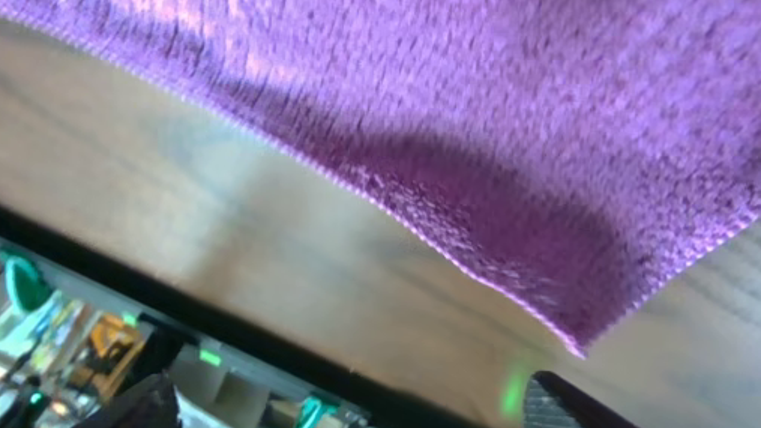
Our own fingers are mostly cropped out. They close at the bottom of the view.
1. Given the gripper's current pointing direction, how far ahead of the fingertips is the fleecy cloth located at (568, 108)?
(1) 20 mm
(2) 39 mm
2
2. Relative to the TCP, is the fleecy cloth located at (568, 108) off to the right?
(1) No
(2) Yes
2
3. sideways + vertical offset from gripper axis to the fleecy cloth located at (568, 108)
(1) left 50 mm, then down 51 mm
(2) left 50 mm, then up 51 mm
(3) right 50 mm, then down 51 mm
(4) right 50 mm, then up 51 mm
4
